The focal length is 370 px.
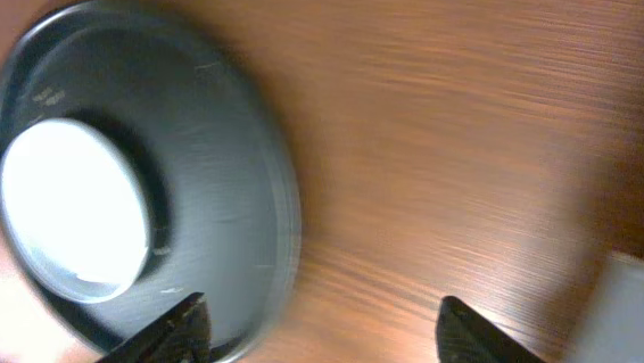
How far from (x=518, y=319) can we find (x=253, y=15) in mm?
306

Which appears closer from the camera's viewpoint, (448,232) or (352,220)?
(448,232)

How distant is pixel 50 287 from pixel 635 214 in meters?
0.549

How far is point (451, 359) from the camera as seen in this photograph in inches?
3.38

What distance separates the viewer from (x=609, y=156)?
234mm

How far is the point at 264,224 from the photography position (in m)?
0.319

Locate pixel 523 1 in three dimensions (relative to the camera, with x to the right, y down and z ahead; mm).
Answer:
(127, -113, 231)

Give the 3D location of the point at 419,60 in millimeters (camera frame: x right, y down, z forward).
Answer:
(68, -84, 257)

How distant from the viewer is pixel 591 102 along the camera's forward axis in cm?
23.1

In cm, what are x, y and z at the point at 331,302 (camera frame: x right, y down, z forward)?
(0.8, 10.4, 31.9)

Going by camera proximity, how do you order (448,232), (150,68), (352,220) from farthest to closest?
(150,68), (352,220), (448,232)

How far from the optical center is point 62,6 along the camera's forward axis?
31.9cm

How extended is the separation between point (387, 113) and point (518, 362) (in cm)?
22.5

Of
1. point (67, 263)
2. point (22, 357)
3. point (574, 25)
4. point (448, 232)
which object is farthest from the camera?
point (22, 357)

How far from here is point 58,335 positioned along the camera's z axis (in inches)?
17.80

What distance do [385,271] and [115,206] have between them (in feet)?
0.890

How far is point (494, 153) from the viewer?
255 millimetres

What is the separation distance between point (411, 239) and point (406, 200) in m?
0.031

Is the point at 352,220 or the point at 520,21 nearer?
the point at 520,21

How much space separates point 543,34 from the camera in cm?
23.1

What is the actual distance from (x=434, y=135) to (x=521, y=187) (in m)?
0.068

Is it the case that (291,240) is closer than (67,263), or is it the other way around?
(291,240)

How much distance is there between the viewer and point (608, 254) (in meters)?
0.245
